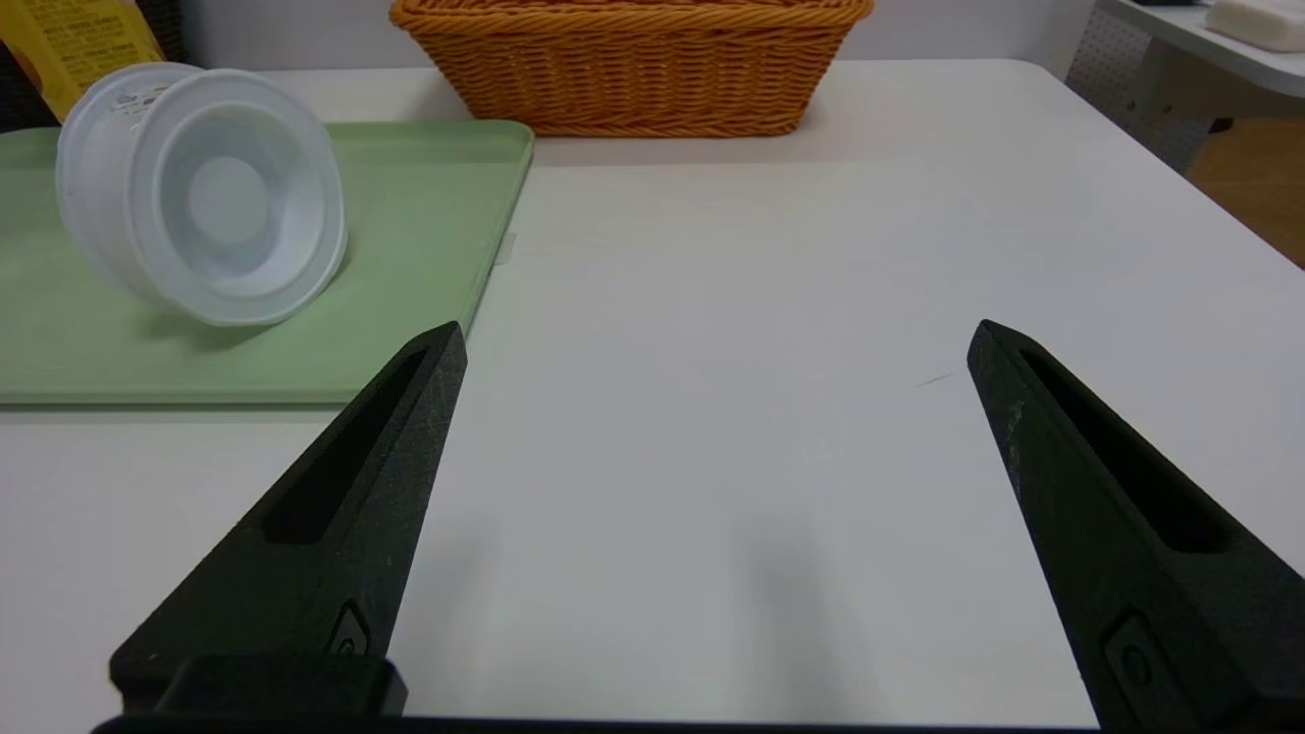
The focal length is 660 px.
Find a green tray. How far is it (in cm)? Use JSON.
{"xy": [97, 350], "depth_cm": 28.9}
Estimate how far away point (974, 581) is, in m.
0.200
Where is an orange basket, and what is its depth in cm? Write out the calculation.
Location: (582, 67)
Edge pixels: (438, 68), (827, 68)
Span in pixels = 827 - 438 = 389 px
Actual span ≈ 24.3 cm
Distance from the camera = focal length × actual span / span in pixels = 660 × 24.3 / 389 = 41.2 cm
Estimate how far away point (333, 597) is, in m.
0.069
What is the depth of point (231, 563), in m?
0.069
